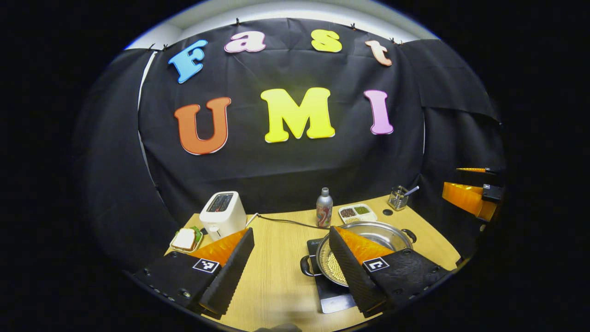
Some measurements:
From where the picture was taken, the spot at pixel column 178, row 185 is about 62.5 centimeters away.
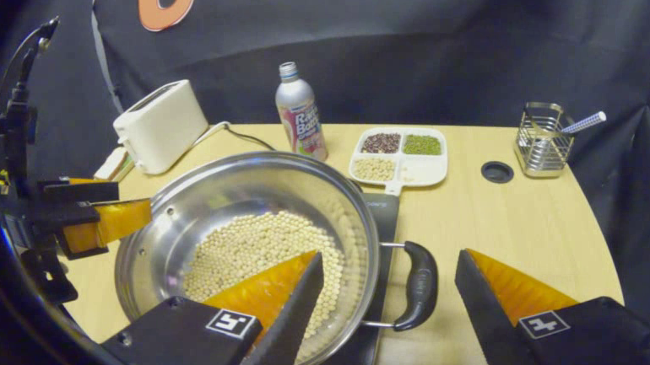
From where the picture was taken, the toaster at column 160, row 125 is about 53.5 centimeters away.
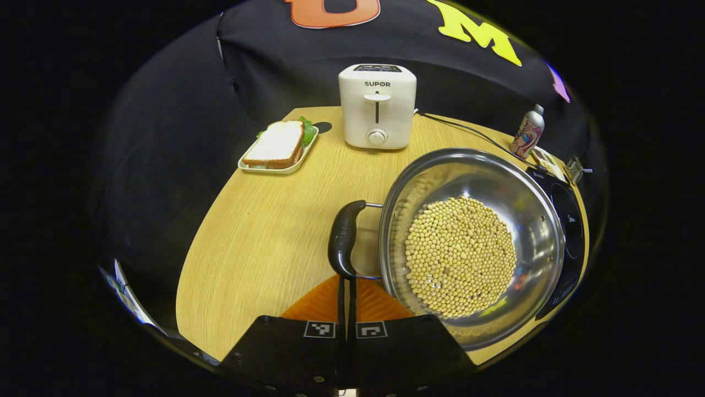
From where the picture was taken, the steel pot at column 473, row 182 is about 19.8 centimeters away.
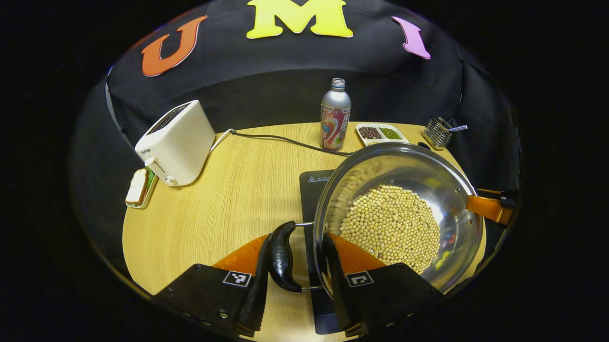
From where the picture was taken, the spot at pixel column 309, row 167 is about 31.9 centimeters away.
